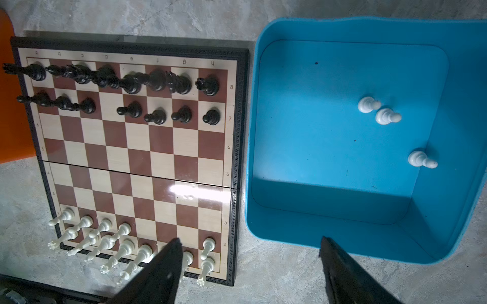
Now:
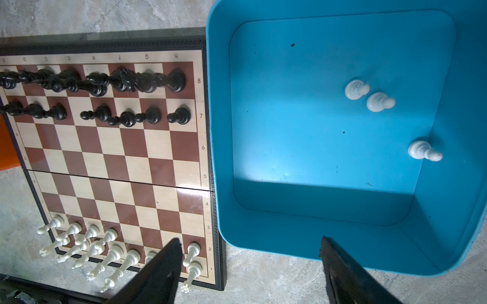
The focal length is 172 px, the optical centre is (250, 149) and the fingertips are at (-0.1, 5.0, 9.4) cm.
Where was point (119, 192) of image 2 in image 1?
[139, 187]
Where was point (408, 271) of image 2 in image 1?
[408, 260]
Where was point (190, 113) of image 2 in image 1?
[220, 115]
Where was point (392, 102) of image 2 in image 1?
[399, 117]
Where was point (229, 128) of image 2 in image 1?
[254, 131]
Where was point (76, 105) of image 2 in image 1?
[106, 100]
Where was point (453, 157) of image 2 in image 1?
[446, 165]
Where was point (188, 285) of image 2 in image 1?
[203, 279]
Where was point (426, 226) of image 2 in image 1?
[422, 224]
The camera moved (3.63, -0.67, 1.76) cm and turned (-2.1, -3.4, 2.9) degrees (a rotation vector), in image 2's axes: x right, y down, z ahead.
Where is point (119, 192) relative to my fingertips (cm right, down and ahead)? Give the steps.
In image 1: (139, 187)
Lens distortion: small
With the camera's turn undone = (139, 187) rotated by (2.1, 3.4, -2.9) degrees = (156, 184)
Disparity in x = 156 − 119 = 37 px
Pixels from centre = 156 − 250 = -94 px
Depth = (focal length × move right − pixels from centre × move ahead) ÷ disparity = (172 × 3.63 − (-94) × 1.76) ÷ 37 = (624.36 − (-165.44)) ÷ 37 = 789.8 ÷ 37 = 21.3 cm
Right of the camera ≈ -16.3 cm
Down from the camera ≈ 5.0 cm
From the fingertips = (right, down, depth) − fingertips = (-16.3, 5.0, 21.3) − (-0.1, 5.0, 9.4) = (-16.2, 0.0, 11.9) cm
If I closed now, would that point be between the fingertips? no
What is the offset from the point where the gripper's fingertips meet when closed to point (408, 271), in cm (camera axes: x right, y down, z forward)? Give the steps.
In image 1: (408, 260)
Lens distortion: small
With the camera's turn undone = (408, 260) rotated by (2.1, 3.4, -2.9) degrees = (430, 249)
Disparity in x = 430 − 408 = 22 px
Pixels from centre = 430 − 250 = 180 px
Depth = (focal length × move right − pixels from centre × move ahead) ÷ disparity = (172 × 3.63 − 180 × 1.76) ÷ 22 = (624.36 − 316.8) ÷ 22 = 307.56 ÷ 22 = 14.0 cm
Right of the camera ≈ 12.9 cm
Down from the camera ≈ 9.4 cm
From the fingertips = (right, down, depth) − fingertips = (12.9, 9.4, 14.0) − (-0.1, 5.0, 9.4) = (13.0, 4.4, 4.6) cm
If I closed now, would that point be between the fingertips? no
